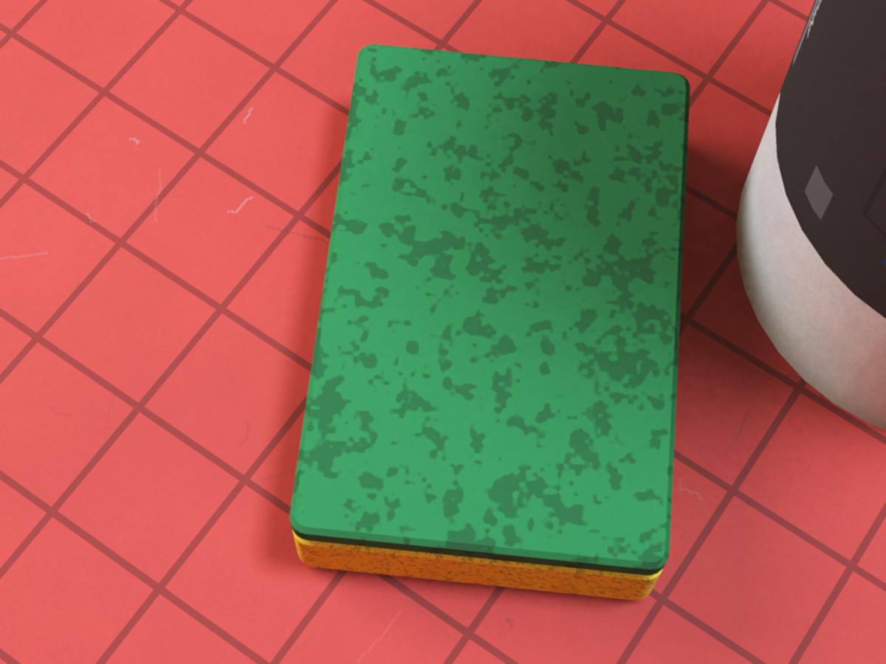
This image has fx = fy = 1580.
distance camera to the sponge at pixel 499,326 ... 30 centimeters
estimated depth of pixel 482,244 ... 30 centimeters
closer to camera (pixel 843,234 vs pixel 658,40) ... Pixel 843,234
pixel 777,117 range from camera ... 29 centimeters
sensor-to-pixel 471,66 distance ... 32 centimeters
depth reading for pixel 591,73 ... 32 centimeters
